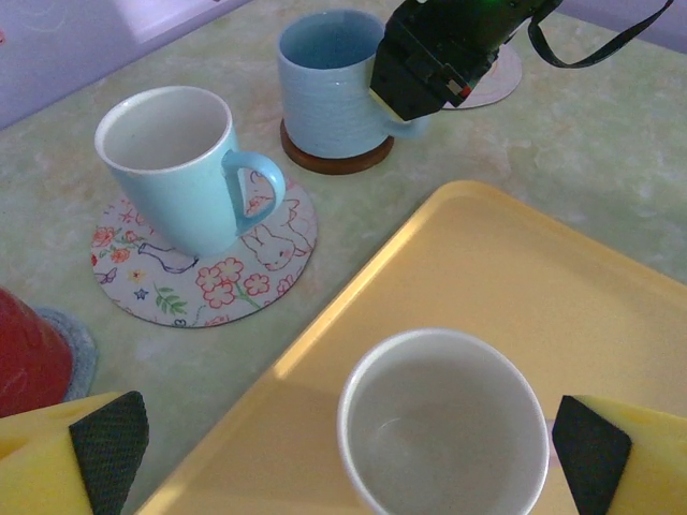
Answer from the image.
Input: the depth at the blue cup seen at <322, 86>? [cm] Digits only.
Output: 31.9
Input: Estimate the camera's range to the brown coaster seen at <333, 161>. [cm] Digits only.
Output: 37.6
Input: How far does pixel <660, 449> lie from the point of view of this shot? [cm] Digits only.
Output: 6.7
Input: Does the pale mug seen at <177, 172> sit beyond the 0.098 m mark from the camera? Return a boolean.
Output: True
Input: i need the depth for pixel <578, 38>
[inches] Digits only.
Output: 20.2
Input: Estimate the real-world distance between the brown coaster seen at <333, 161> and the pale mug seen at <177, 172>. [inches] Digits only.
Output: 6.5
